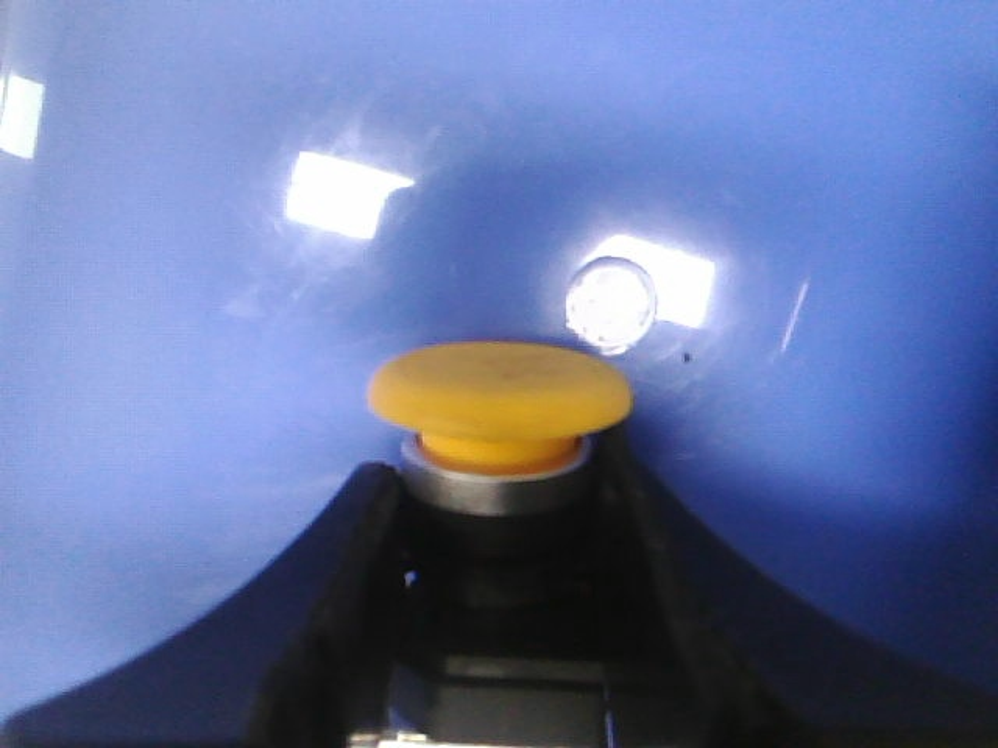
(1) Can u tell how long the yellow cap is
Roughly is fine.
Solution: Best guess, 4 cm.
